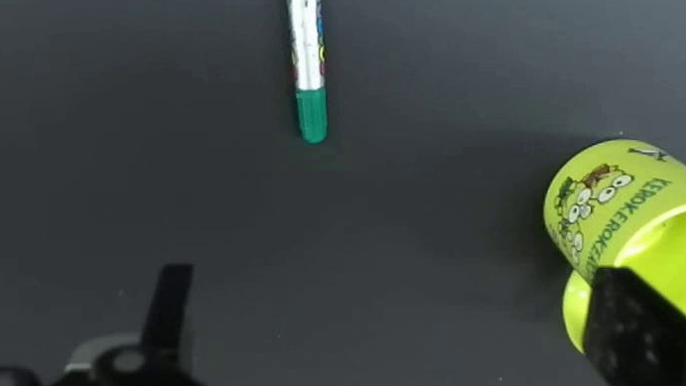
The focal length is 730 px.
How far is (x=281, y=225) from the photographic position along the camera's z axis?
463 mm

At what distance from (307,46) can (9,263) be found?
239mm

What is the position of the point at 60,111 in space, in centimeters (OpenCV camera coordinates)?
(-16.8, -4.9, 41.8)

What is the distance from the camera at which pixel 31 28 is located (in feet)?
1.303

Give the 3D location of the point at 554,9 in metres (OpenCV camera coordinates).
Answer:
(0.118, -0.103, 0.429)

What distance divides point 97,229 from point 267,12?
174 mm

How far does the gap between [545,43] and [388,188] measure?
0.123 metres

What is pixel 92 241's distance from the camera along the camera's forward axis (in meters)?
0.453

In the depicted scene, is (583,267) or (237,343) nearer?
(583,267)

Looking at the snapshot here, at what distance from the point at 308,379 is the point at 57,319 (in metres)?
0.179

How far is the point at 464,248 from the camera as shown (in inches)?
19.08

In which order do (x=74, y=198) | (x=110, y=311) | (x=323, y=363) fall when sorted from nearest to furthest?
(x=74, y=198) < (x=110, y=311) < (x=323, y=363)

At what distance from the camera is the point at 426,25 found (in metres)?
0.424

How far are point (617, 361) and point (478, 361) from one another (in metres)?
0.380

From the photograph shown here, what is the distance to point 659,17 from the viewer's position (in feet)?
1.439

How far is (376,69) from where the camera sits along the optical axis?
43.1 centimetres

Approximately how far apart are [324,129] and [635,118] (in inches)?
7.43

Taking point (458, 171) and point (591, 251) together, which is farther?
point (458, 171)

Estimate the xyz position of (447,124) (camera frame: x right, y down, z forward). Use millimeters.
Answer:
(62, -41, 450)

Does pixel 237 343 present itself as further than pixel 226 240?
Yes

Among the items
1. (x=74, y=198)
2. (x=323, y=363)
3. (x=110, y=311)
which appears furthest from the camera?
(x=323, y=363)

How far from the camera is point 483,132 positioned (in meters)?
0.454

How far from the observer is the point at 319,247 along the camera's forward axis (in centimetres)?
47.3
